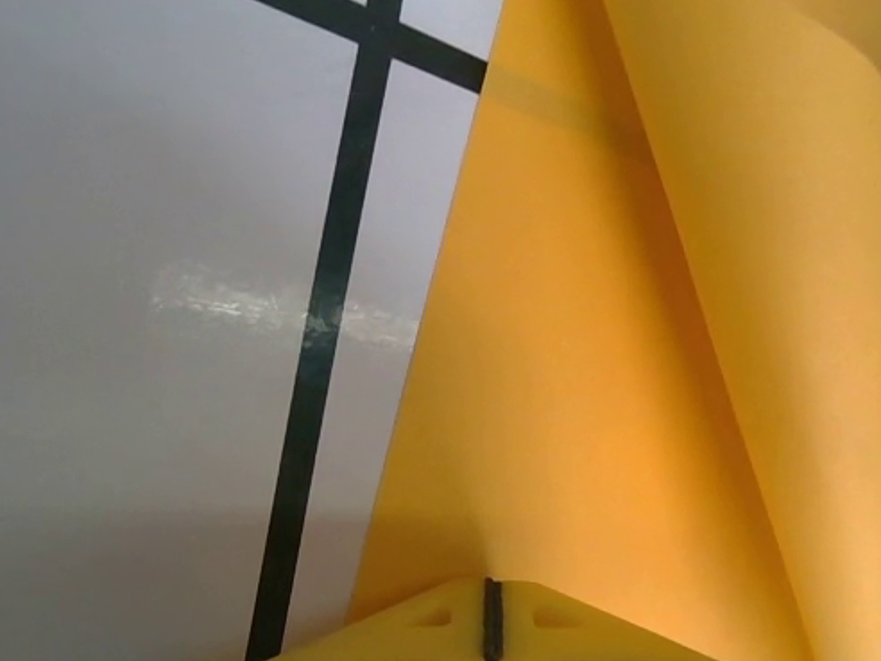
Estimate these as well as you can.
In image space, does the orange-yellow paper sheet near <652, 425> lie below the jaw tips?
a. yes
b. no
b.
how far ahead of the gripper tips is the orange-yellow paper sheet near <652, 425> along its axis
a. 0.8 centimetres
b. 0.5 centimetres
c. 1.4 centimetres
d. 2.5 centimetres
d.
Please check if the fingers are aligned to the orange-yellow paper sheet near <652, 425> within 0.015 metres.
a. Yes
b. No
b.
